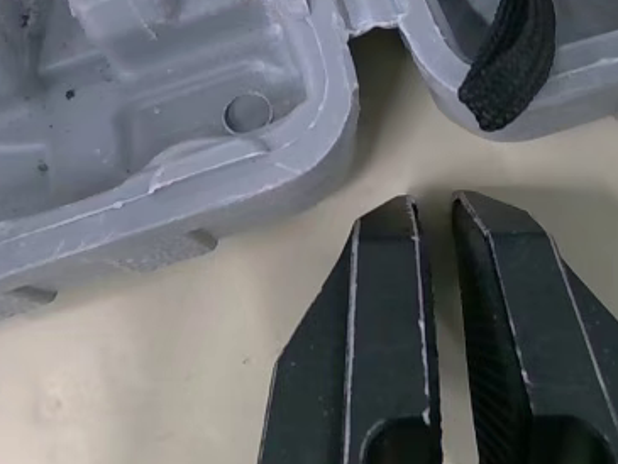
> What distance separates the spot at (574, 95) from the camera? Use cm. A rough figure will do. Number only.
8
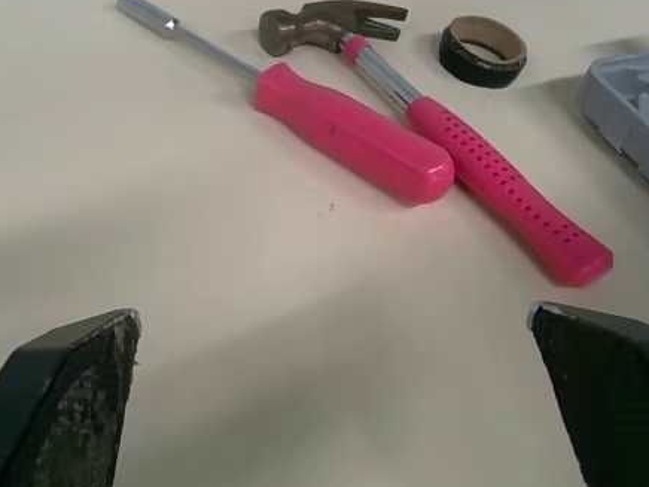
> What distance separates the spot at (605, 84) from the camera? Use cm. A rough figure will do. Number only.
27
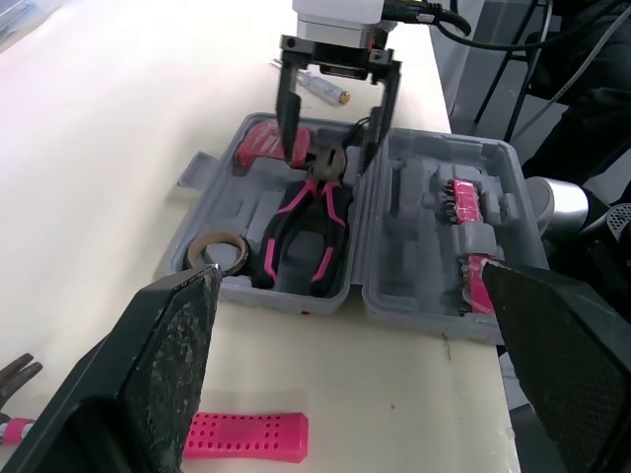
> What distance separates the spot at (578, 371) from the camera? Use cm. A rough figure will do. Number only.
7
